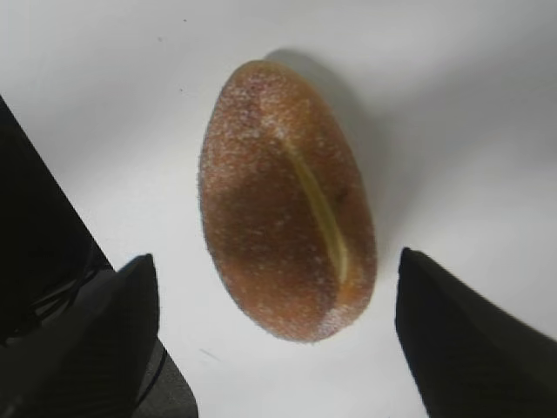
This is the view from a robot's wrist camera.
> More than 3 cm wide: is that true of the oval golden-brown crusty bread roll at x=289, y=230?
yes
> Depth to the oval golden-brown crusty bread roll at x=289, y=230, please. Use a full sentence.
From the lens, the oval golden-brown crusty bread roll at x=289, y=230 is about 13.8 cm away.
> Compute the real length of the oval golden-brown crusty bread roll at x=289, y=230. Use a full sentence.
Tip to tip, the oval golden-brown crusty bread roll at x=289, y=230 measures about 10.2 cm.
